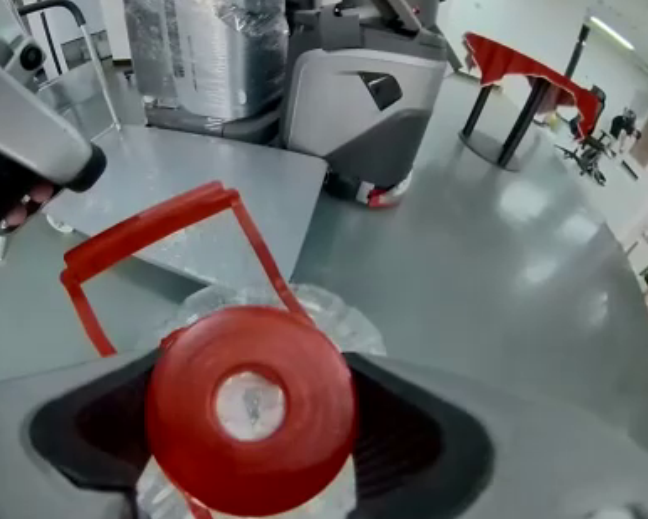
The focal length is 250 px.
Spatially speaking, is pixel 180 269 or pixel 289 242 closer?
pixel 180 269

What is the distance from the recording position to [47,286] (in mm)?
561

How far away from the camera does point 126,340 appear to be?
0.585 metres

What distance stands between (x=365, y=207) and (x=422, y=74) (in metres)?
0.584

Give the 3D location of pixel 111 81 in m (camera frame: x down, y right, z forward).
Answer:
(-2.078, -2.337, 1.799)

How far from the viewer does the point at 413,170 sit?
1418 millimetres

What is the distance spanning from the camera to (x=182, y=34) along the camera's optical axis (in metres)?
0.651

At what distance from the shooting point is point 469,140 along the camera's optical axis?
1.837 metres

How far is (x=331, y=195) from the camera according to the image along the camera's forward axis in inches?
44.82

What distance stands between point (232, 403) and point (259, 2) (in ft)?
3.965

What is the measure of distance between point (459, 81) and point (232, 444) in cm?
475.9

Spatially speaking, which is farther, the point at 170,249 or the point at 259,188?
the point at 259,188

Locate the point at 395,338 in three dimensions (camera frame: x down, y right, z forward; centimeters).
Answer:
(25.0, 23.1, 82.4)

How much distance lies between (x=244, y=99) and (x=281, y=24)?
1.451 feet

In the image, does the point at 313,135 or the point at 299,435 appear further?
the point at 313,135

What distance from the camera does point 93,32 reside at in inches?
66.27

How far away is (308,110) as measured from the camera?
33.30 inches
